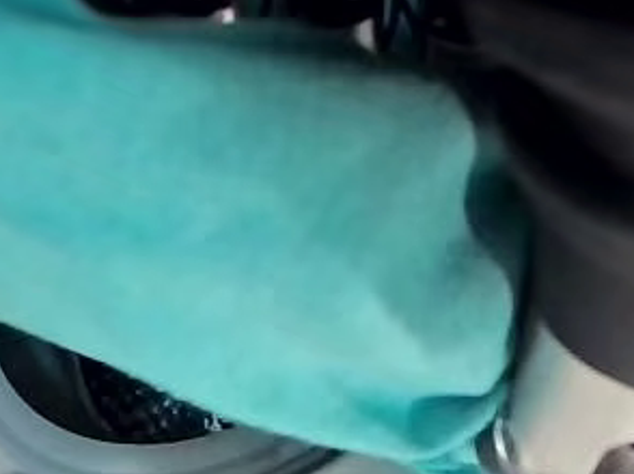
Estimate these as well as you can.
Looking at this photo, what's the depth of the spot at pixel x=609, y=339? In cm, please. 7.5
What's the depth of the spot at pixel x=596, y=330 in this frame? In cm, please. 7.5
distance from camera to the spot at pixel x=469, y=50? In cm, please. 8.2
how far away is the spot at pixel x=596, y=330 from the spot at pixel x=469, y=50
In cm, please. 3.8
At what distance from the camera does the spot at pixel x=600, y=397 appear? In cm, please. 8.0
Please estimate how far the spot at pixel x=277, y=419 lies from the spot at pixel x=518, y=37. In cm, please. 5.9
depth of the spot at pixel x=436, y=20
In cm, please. 8.4
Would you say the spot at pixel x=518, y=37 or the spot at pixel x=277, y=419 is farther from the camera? spot at pixel x=277, y=419
